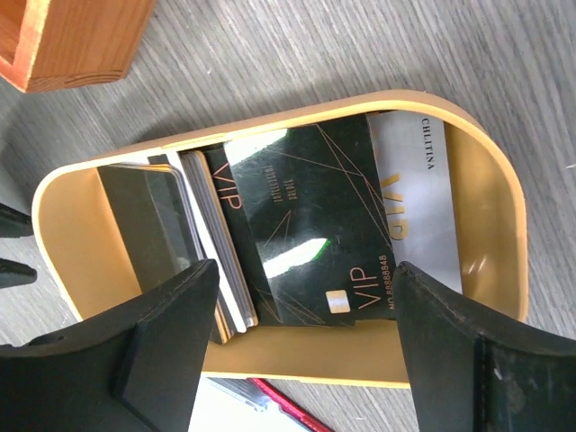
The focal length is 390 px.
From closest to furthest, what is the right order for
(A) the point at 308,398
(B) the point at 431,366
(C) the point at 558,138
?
(B) the point at 431,366 → (C) the point at 558,138 → (A) the point at 308,398

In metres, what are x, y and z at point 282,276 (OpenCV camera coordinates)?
(-0.002, 0.026, 0.164)

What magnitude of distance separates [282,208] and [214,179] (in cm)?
3.0

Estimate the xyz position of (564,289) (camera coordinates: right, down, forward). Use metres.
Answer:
(0.110, 0.029, 0.146)

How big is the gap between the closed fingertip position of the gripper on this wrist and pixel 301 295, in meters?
0.021

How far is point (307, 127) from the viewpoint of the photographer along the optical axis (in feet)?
0.444

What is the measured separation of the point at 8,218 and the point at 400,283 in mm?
207

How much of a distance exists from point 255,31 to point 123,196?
0.289ft

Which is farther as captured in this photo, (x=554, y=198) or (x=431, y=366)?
(x=554, y=198)

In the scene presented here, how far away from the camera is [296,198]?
5.81 inches

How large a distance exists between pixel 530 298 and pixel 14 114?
261 millimetres

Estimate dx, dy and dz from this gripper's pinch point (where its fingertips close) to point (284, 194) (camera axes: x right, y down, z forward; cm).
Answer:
(-0.7, -2.8, 0.0)

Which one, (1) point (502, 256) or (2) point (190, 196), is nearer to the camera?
(1) point (502, 256)

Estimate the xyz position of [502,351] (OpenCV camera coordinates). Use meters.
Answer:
(0.036, 0.023, 0.063)

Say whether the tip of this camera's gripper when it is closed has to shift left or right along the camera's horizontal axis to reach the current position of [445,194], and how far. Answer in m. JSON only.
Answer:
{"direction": "right", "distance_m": 0.052}

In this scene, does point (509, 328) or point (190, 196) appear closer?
point (509, 328)

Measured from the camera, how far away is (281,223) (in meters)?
0.154

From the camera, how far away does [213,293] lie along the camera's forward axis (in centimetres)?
14.5

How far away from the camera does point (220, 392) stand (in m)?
0.219

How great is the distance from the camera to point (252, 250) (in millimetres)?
165

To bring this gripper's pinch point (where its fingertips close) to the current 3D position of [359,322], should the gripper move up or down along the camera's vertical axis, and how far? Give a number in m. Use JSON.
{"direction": "down", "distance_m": 0.027}

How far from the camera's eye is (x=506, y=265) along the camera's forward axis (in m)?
0.130

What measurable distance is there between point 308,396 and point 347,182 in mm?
140

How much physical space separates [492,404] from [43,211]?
17.4 cm

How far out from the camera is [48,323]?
0.905 ft

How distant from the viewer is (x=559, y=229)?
139 mm

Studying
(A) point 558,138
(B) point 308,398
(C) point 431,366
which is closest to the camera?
(C) point 431,366
